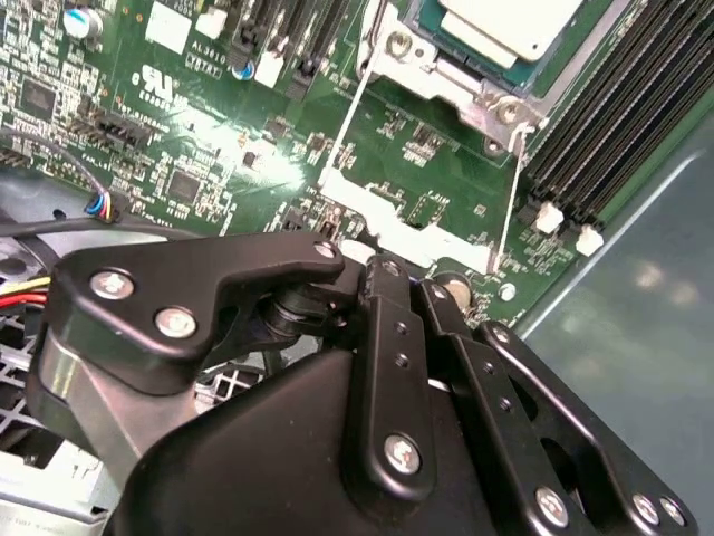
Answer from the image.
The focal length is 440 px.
Pixel column 543, row 302 lies at roughly 20.4 centimeters from the camera.
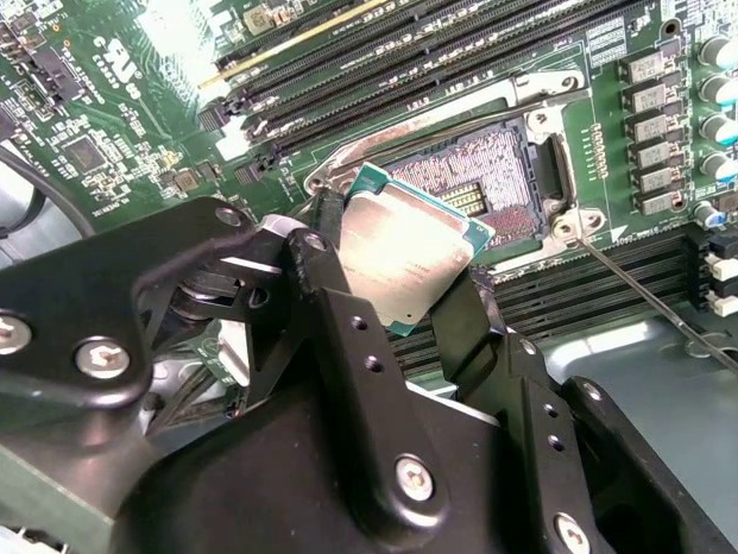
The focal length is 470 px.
Pixel column 176, row 108 lies at roughly 16.2 centimeters from the camera.
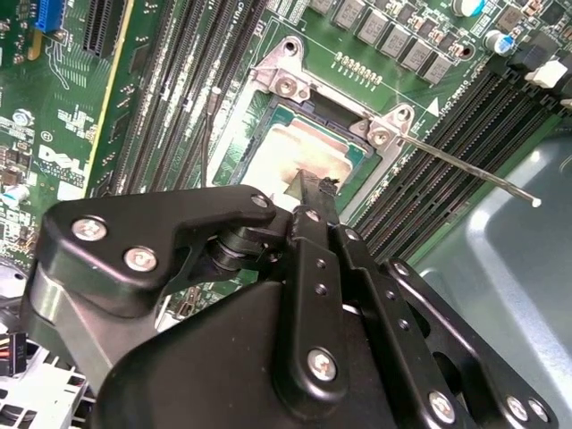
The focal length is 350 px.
Pixel column 484, row 61 lies at roughly 14.0 centimeters from the camera.
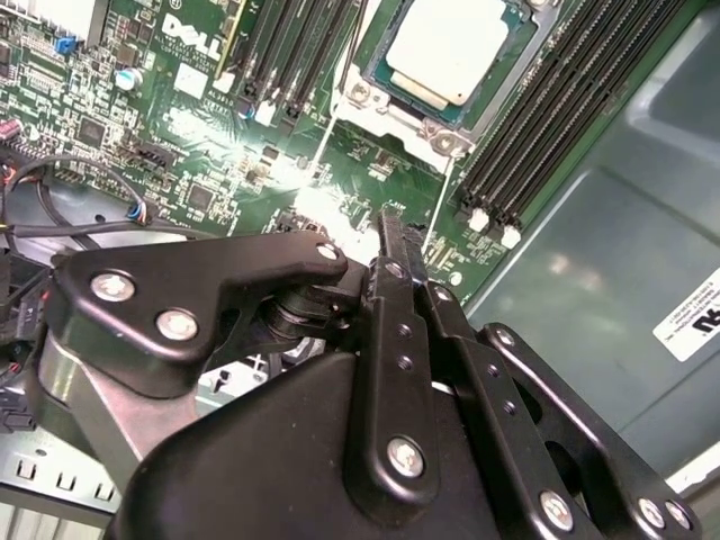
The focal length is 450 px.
Pixel column 487, row 332 lies at roughly 12.3 centimeters from the camera.
